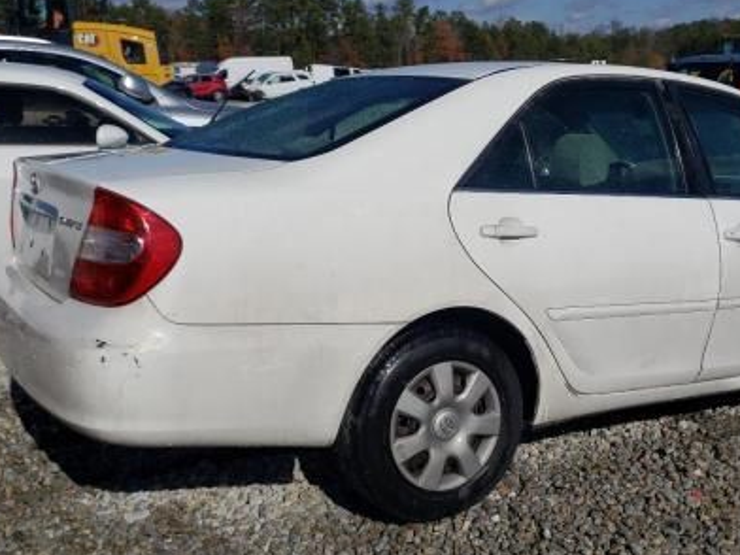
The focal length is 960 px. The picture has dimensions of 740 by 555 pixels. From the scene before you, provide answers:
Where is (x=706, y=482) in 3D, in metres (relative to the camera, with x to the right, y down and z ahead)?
(1.30, 0.79, 3.58)

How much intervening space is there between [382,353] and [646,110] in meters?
1.53

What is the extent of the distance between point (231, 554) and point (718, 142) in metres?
2.47

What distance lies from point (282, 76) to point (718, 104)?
140ft

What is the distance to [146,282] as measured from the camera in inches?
110

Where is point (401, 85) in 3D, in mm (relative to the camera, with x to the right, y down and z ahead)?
(121, -718, 3644)

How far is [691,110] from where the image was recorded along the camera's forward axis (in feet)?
12.5

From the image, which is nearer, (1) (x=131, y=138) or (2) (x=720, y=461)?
(2) (x=720, y=461)

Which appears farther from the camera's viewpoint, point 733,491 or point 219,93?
point 219,93

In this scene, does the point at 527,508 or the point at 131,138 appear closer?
the point at 527,508

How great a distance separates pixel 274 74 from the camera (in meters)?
45.6

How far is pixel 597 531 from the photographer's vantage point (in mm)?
3220

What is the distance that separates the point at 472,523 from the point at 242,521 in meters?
0.80

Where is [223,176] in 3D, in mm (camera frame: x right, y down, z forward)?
(-444, -308, 3012)

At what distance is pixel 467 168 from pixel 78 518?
179 centimetres

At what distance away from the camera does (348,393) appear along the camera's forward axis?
9.98 feet

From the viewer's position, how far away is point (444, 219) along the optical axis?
10.2 ft

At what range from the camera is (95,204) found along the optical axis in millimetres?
2951

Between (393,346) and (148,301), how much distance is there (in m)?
0.78

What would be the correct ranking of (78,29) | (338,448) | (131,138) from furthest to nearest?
(78,29)
(131,138)
(338,448)

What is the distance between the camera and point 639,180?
3.58 meters

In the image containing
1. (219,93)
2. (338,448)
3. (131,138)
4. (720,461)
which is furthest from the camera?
(219,93)

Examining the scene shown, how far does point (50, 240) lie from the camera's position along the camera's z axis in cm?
324
